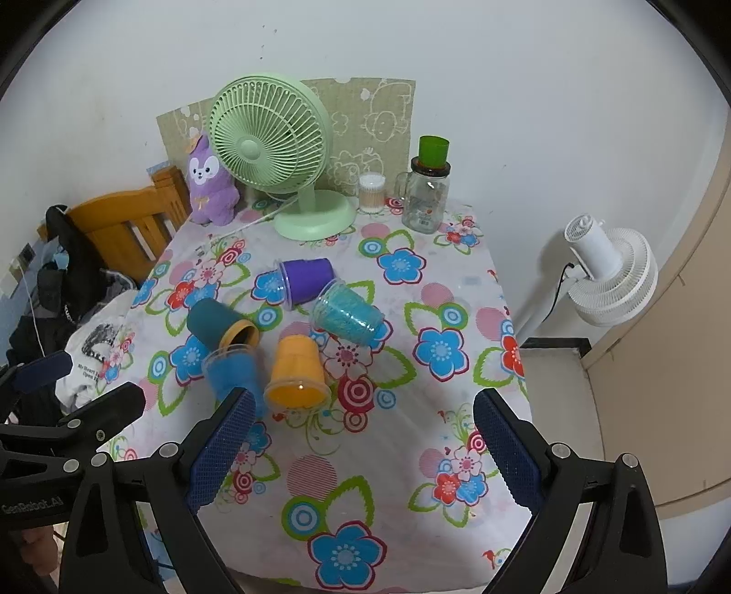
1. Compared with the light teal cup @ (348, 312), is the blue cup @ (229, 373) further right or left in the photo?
Left
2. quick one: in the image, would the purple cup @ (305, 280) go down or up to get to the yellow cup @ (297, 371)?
Down
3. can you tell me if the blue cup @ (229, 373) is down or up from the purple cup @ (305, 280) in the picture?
Down
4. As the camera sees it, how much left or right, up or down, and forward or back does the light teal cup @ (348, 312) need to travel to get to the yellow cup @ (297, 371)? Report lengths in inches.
Left by 2.1 inches, then down by 2.5 inches, then back by 2.4 inches
